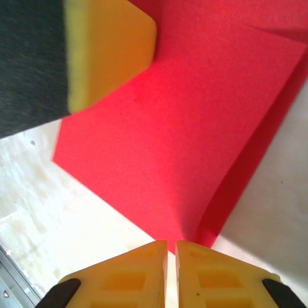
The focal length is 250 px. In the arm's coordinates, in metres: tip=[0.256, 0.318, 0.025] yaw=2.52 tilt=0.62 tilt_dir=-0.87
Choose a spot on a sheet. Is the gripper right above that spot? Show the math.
Sheet: at (177, 128)
Where the gripper would land: (194, 231)
Error right in the picture ~ -0.007 m
Error up in the picture ~ 0.043 m
Picture right, in the arm's axes = (cos(yaw), sin(yaw)) = (cos(2.52), sin(2.52)) = (-0.813, 0.582)
Picture up, in the arm's axes = (-sin(yaw), cos(yaw)) = (-0.582, -0.813)
Move = error right * picture right + error up * picture up = -0.007 * (-0.813, 0.582) + 0.043 * (-0.582, -0.813) = (-0.019, -0.039) m
New position = tip + move = (0.256, 0.318) + (-0.019, -0.039) = (0.237, 0.279) m
Distance to move = sqrt((-0.019)**2 + (-0.039)**2) = 0.043 m
Lined up (within 0.02 m)? 0.043 >= 0.02, so no
